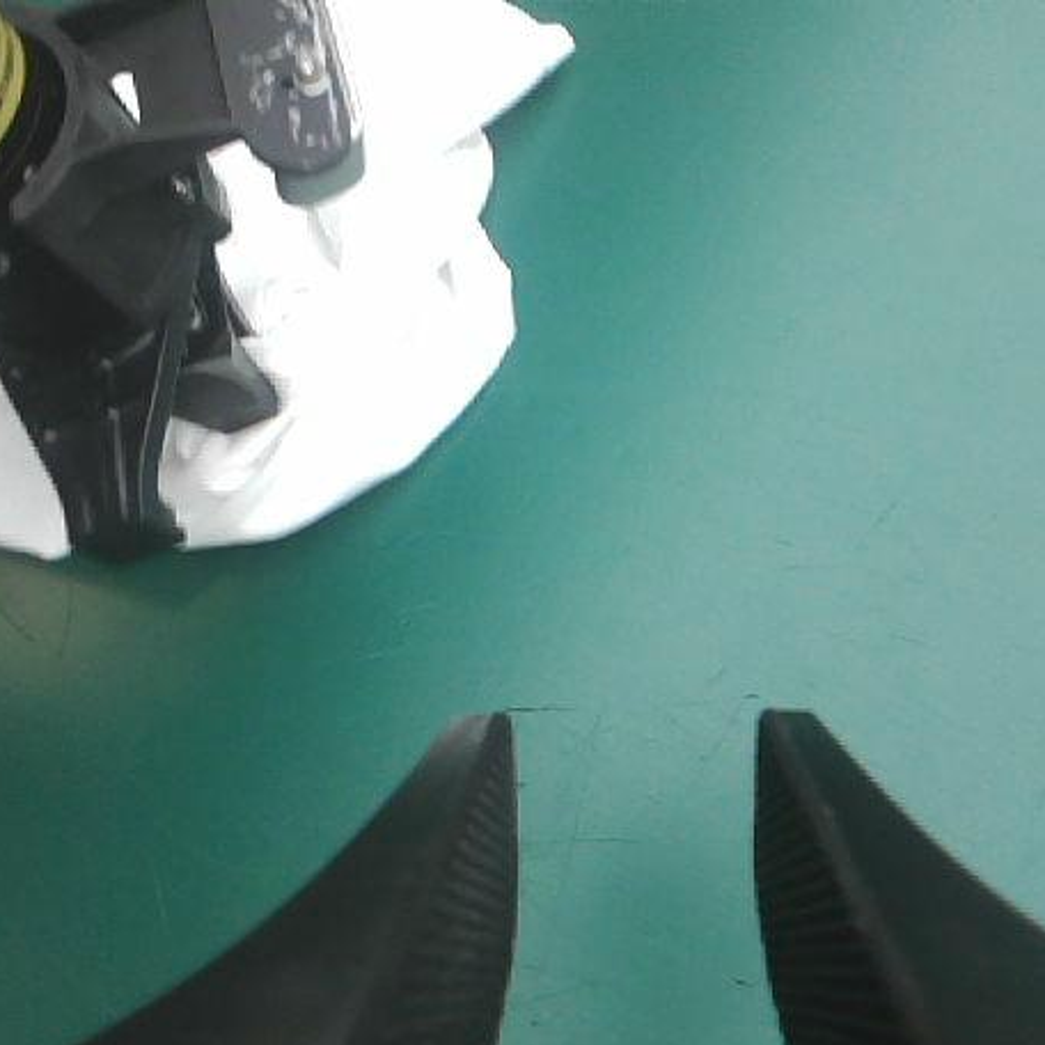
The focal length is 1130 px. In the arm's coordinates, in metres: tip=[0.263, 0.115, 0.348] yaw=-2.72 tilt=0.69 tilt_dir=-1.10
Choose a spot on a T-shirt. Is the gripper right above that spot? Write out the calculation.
T-shirt: pixel (397, 301)
Where the gripper would land: (636, 856)
Error right in the picture: about -0.087 m
Error up in the picture: about 0.187 m
Picture right, in the arm's axes = (cos(yaw), sin(yaw)) = (cos(-2.72), sin(-2.72)) = (-0.912, -0.409)
Picture up, in the arm's axes = (-sin(yaw), cos(yaw)) = (0.409, -0.912)
Move = error right * picture right + error up * picture up = -0.087 * (-0.912, -0.409) + 0.187 * (0.409, -0.912) = (0.156, -0.135) m
New position = tip + move = (0.263, 0.115) + (0.156, -0.135) = (0.419, -0.020) m
Length of the move = sqrt(0.156^2 + (-0.135)^2) = 0.206 m
Lined up (within 0.02 m)? 0.206 >= 0.02, so no
